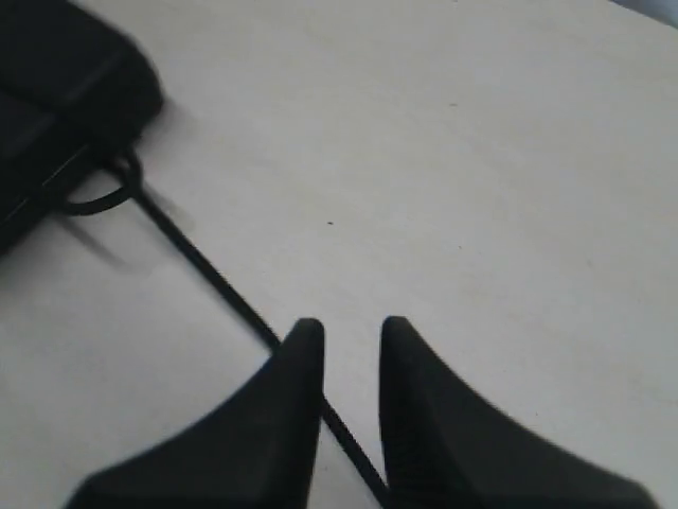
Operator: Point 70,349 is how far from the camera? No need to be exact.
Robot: 283 millimeters.
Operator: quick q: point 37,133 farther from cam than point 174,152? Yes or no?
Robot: No.
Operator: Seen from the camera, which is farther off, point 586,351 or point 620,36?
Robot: Point 620,36.
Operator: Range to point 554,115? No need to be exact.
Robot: 339 millimeters.
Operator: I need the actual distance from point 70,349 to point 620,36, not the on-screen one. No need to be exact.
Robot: 400 millimeters.
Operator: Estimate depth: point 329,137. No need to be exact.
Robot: 340 millimeters.
